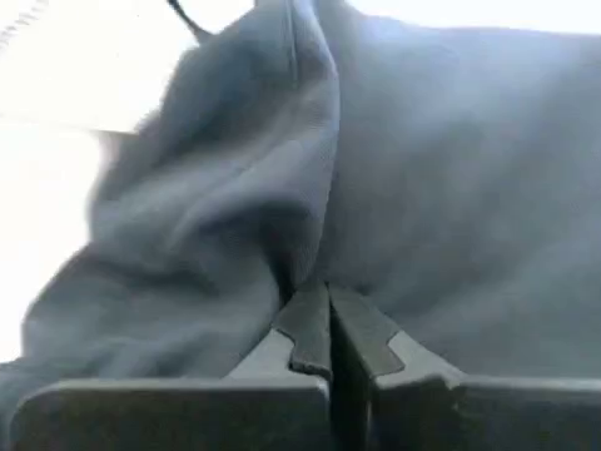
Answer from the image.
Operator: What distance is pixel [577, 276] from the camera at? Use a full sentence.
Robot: Pixel [577, 276] appears at a camera distance of 0.130 metres.
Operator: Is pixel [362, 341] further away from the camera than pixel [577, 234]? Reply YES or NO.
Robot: NO
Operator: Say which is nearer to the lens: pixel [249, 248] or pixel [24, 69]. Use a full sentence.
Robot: Measured from the camera, the closer of pixel [249, 248] and pixel [24, 69] is pixel [249, 248].
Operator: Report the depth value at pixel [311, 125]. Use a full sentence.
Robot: From where the picture was taken, pixel [311, 125] is about 0.123 metres away.
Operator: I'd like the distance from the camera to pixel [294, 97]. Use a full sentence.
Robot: From the lens, pixel [294, 97] is about 0.130 metres away.
